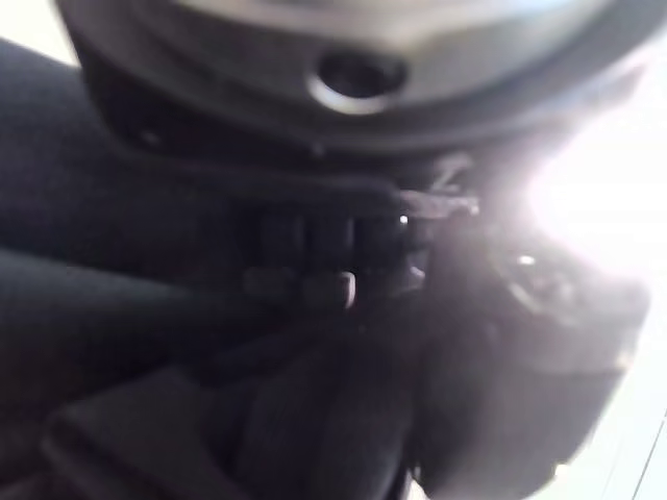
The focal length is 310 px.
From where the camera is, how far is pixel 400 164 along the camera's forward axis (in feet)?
0.173

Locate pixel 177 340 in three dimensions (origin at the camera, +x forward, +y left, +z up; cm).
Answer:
(7.9, 4.3, -1.9)

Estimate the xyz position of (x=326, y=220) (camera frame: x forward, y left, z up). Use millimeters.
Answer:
(81, 6, 12)

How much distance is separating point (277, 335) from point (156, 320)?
32 mm

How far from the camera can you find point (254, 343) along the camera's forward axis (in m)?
0.073

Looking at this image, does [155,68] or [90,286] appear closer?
[155,68]

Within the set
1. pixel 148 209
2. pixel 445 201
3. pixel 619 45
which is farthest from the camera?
pixel 148 209

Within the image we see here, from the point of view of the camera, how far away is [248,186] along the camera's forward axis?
6.1cm

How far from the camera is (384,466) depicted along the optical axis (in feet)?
0.192

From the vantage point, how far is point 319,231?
3.29 inches

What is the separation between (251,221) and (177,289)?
0.027 m

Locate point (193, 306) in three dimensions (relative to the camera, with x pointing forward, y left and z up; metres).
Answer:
(0.083, 0.041, -0.011)

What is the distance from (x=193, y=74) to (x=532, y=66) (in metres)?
0.047

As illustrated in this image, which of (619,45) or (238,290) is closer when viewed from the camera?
(619,45)

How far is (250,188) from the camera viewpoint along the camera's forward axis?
0.061m

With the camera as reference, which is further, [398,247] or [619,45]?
[398,247]

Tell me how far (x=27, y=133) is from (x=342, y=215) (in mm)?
78

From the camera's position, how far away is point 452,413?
55 mm

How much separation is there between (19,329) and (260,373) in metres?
0.051

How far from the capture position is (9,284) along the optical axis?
6.6cm

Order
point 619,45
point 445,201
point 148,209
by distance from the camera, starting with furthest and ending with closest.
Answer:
point 148,209, point 445,201, point 619,45

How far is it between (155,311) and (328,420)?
52 mm

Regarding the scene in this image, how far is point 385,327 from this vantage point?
68 mm
